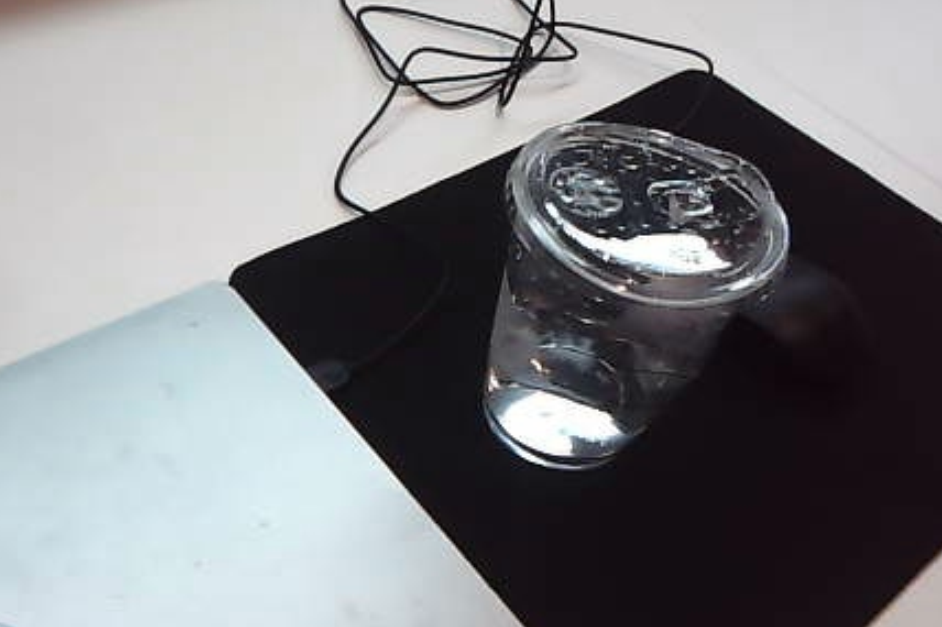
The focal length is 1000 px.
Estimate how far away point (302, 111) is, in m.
0.568
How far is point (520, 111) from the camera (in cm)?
59.3
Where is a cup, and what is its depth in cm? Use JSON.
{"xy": [650, 232], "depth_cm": 33.5}
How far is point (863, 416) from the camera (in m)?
0.456
